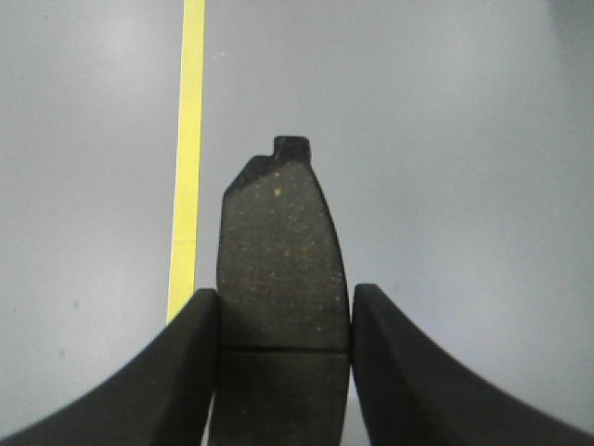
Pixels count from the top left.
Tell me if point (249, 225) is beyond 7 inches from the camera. no
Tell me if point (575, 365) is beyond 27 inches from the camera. yes
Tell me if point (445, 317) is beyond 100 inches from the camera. no
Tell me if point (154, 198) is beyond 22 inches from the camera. yes
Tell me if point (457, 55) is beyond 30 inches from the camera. yes
